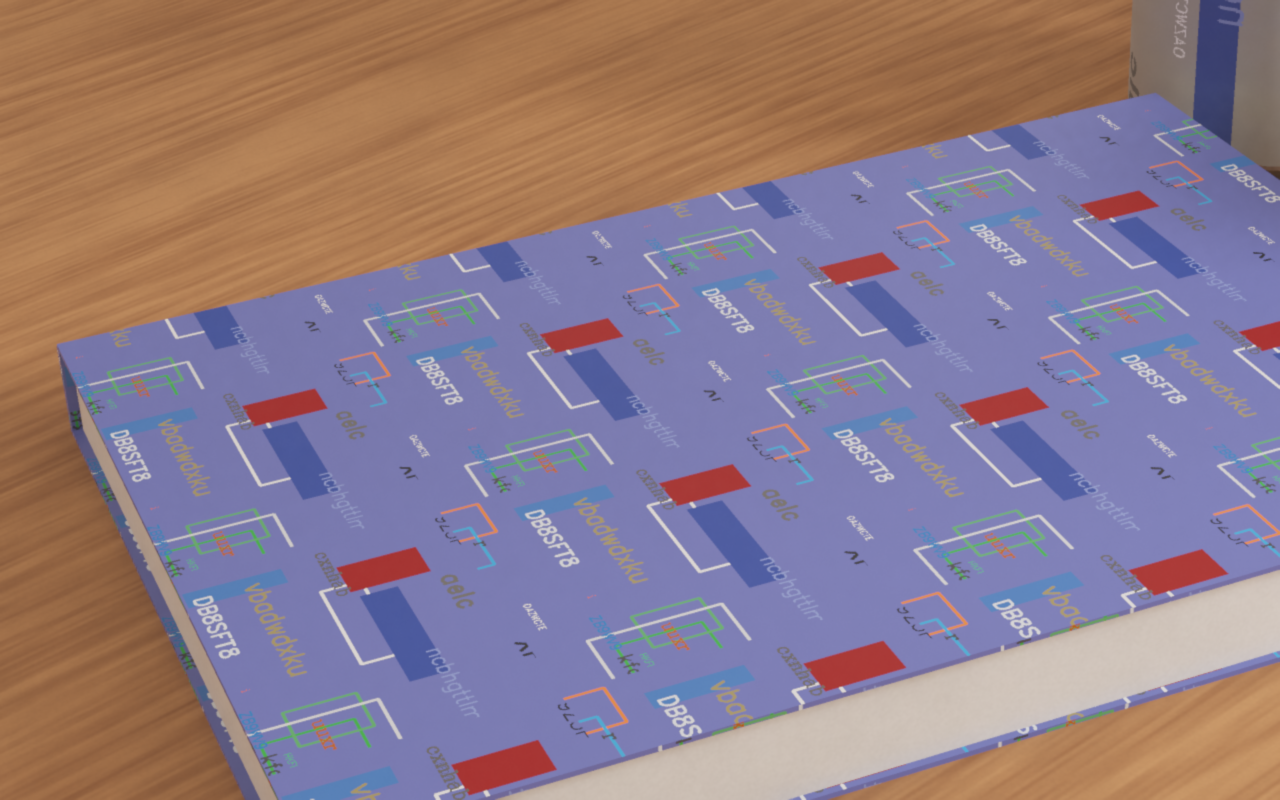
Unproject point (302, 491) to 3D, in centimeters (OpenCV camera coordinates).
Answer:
(-5.7, 1.6, 48.2)

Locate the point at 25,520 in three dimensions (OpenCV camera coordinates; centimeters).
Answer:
(-11.2, 2.2, 51.4)

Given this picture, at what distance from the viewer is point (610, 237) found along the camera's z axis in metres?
0.557

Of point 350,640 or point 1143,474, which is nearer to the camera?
point 350,640

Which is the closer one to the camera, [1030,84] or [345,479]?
[345,479]

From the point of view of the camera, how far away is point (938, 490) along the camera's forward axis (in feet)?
1.553

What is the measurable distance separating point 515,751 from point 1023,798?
7.9 cm

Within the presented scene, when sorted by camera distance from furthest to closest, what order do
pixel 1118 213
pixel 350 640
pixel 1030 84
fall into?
pixel 1030 84 > pixel 1118 213 > pixel 350 640

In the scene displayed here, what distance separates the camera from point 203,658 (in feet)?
1.516

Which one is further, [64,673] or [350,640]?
[64,673]

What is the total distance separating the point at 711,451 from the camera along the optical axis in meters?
0.487

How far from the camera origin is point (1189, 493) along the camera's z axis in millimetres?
469

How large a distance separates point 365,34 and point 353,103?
0.040 metres

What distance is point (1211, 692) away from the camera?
45.5 centimetres

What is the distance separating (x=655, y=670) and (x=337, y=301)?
136 millimetres

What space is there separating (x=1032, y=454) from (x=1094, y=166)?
111 millimetres

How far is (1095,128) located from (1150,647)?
17.0cm

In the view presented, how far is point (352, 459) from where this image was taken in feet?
1.608

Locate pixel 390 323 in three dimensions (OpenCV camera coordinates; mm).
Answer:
(-47, -14, 531)

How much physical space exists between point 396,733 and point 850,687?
2.70 inches

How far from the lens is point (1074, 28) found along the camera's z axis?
2.237ft

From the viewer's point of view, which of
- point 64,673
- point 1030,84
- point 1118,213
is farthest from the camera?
point 1030,84

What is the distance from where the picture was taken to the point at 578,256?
1.807ft
